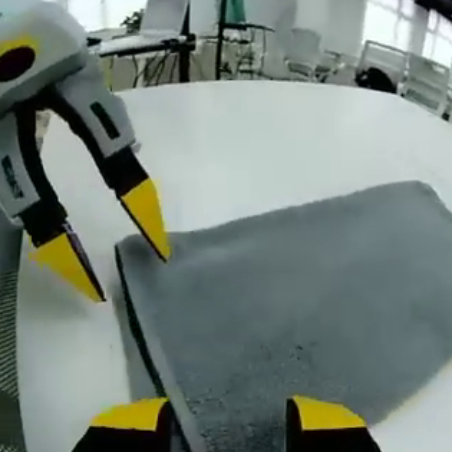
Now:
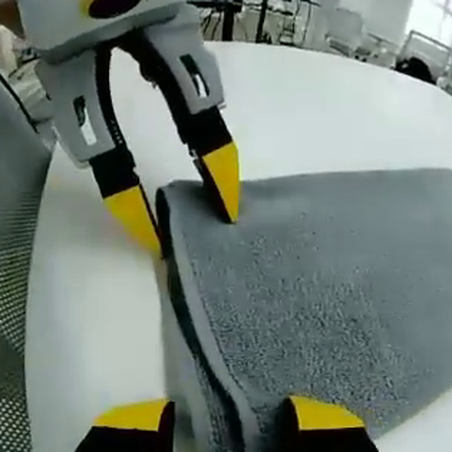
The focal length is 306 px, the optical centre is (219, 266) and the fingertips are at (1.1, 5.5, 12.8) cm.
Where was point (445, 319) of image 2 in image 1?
[403, 330]
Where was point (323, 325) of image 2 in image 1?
[273, 353]
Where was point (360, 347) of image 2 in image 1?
[309, 371]
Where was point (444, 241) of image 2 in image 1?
[396, 259]
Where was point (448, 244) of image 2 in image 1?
[400, 261]
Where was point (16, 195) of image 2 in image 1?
out of view
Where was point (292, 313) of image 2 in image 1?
[242, 345]
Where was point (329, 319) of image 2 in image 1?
[279, 347]
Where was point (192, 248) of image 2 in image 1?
[147, 297]
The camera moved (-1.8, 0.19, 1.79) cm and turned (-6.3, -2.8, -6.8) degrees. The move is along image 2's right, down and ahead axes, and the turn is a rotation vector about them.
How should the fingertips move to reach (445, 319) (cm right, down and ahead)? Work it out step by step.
Same point in image 1: (403, 330)
Lens distortion: too large to triangulate
Depth ≈ 14.5 cm
Right of the camera ≈ 13.6 cm
Down from the camera ≈ 3.2 cm
Offset = (right, down, depth) - fingertips = (13.6, 3.2, 14.5) - (1.1, 5.5, 12.8) = (12.5, -2.3, 1.7) cm
Would closing now pinch that exact spot? no
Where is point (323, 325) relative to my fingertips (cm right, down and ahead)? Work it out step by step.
Same point in image 1: (273, 353)
Lens distortion: too large to triangulate
Depth ≈ 14.4 cm
Right of the camera ≈ 5.2 cm
Down from the camera ≈ 2.9 cm
Offset = (right, down, depth) - fingertips = (5.2, 2.9, 14.4) - (1.1, 5.5, 12.8) = (4.1, -2.6, 1.6) cm
Would closing now pinch that exact spot? no
